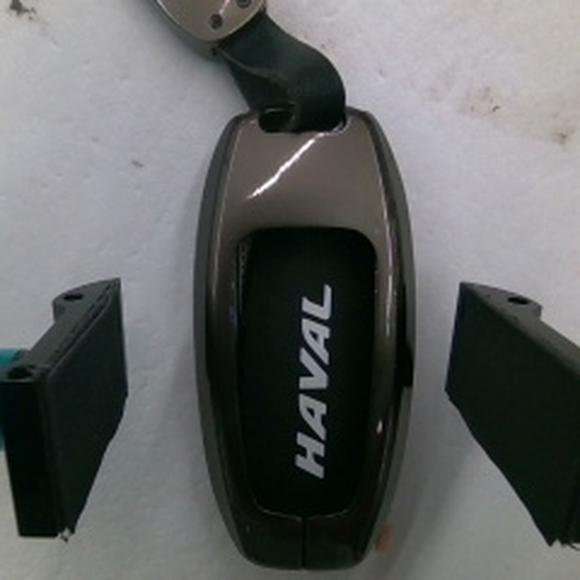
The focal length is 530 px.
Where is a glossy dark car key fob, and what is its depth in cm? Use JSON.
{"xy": [303, 269], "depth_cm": 9.8}
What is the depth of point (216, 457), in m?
0.100
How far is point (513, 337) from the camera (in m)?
0.076
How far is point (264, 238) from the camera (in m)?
0.098
